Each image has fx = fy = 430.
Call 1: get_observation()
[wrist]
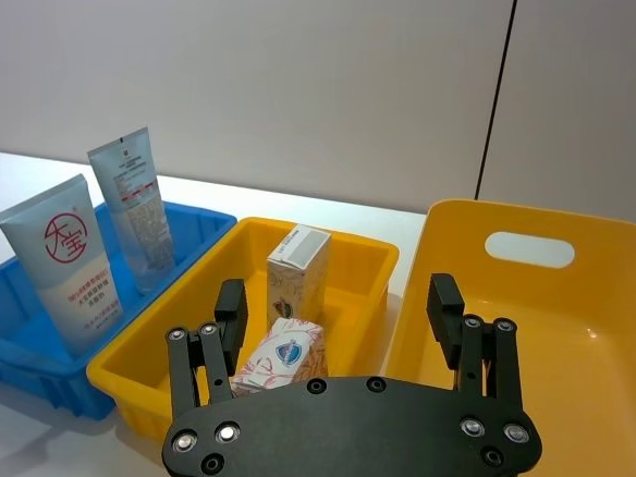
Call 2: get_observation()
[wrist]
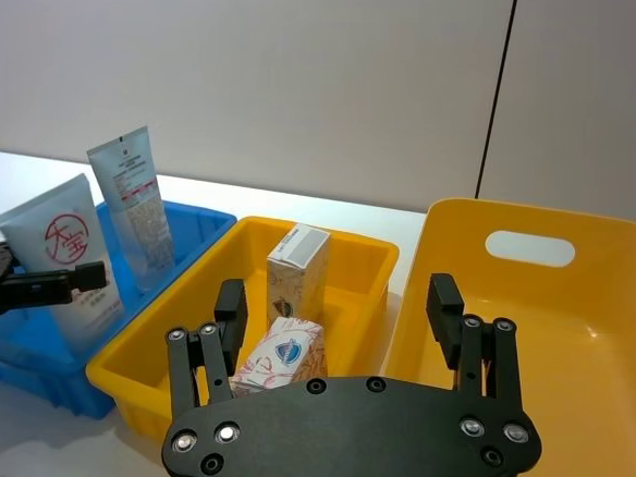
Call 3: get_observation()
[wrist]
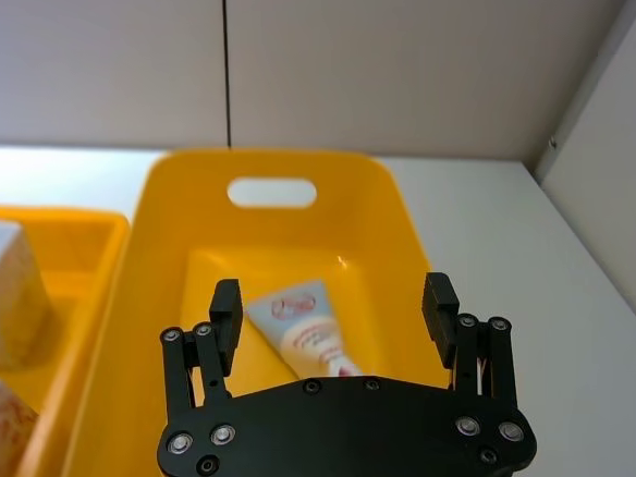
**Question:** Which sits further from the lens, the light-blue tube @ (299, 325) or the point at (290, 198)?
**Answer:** The point at (290, 198).

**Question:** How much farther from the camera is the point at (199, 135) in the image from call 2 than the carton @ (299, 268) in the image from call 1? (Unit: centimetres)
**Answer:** 34.7 cm.

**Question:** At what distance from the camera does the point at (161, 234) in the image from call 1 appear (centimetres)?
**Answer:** 42.9 cm.

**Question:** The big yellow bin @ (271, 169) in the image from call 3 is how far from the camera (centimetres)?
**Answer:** 37.3 cm.

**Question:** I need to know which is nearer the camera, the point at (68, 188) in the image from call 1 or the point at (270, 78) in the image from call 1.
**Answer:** The point at (68, 188) in the image from call 1.

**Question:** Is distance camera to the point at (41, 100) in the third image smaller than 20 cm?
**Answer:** Nope.

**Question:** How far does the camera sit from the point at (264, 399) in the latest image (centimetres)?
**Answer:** 11.7 cm.

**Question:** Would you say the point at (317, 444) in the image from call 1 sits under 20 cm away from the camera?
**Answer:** Yep.

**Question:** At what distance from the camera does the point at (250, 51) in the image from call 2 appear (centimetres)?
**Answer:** 57.3 cm.

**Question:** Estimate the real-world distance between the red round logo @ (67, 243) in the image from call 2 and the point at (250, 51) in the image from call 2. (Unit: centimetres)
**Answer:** 37.4 cm.

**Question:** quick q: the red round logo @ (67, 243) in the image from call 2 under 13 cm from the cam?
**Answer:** Nope.

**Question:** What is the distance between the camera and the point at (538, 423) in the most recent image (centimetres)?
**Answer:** 35.1 cm.

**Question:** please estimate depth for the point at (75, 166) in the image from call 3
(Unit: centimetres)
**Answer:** 49.5 cm.

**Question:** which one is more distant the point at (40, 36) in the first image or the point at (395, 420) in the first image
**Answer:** The point at (40, 36) in the first image.

